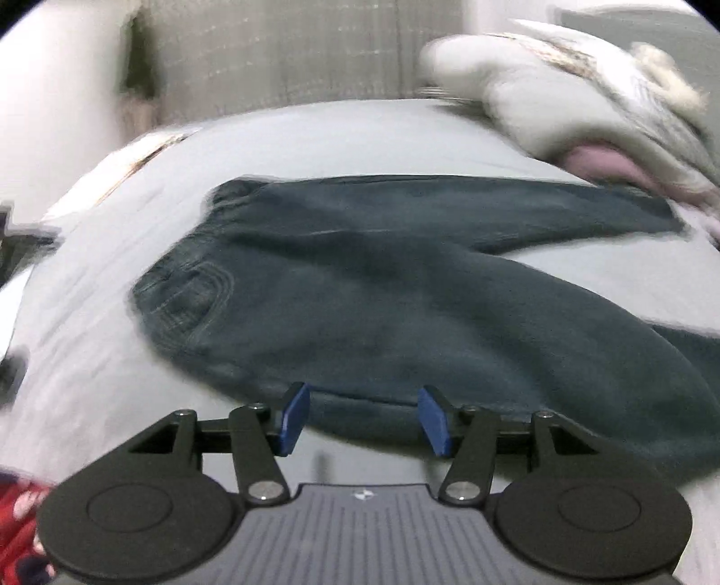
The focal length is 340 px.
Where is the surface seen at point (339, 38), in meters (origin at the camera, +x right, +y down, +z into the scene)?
(-0.153, -1.857, 1.719)

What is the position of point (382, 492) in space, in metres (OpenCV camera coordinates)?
(0.004, 0.036, 0.060)

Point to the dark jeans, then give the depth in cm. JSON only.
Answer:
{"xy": [405, 293], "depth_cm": 25.6}

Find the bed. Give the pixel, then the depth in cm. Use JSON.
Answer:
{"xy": [315, 149], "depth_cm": 64.4}

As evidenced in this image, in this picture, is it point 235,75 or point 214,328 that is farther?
point 235,75

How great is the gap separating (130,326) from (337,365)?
0.212 meters

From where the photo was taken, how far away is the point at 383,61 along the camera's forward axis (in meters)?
1.867

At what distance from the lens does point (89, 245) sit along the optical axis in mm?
424

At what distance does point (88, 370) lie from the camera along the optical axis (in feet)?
0.741

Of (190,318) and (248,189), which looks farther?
(248,189)

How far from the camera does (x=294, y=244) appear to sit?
299 mm

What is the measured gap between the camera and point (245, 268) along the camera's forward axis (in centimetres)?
27.5

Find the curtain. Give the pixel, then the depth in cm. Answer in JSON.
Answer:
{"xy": [293, 54], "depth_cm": 175.4}

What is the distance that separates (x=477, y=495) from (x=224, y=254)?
0.933 feet

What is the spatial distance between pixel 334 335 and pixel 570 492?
19.4cm

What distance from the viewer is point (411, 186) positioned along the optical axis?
0.437m

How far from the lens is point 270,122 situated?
38.24 inches

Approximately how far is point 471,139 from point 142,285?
75.9cm

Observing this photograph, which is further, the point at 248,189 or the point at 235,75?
the point at 235,75

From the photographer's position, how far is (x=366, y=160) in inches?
22.28
